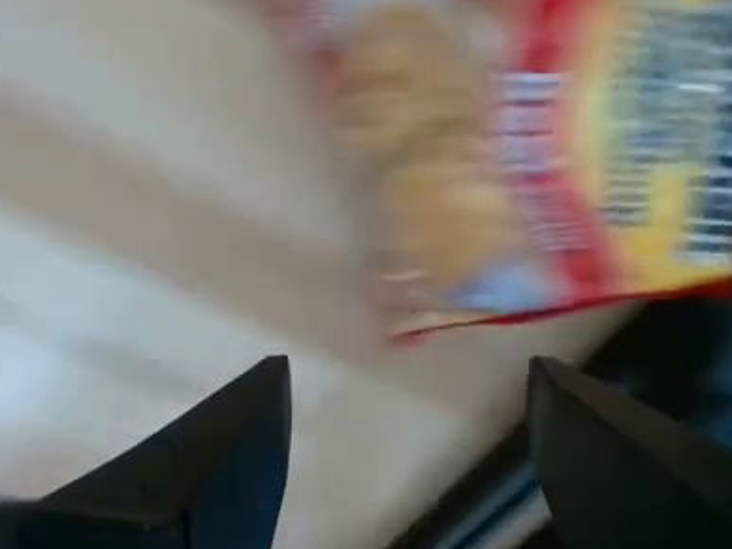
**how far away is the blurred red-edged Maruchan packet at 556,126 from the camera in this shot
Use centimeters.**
Its depth is about 14.7 centimeters.

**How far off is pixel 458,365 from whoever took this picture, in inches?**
Pixel 458,365 sits about 9.0 inches away.

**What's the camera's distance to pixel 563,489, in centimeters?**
It's roughly 9.1 centimeters from the lens.

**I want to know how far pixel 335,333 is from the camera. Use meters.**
It's about 0.217 meters away.

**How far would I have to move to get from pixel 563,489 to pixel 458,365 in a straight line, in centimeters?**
Estimated: 13.7 centimeters.

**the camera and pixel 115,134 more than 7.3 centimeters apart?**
Yes.

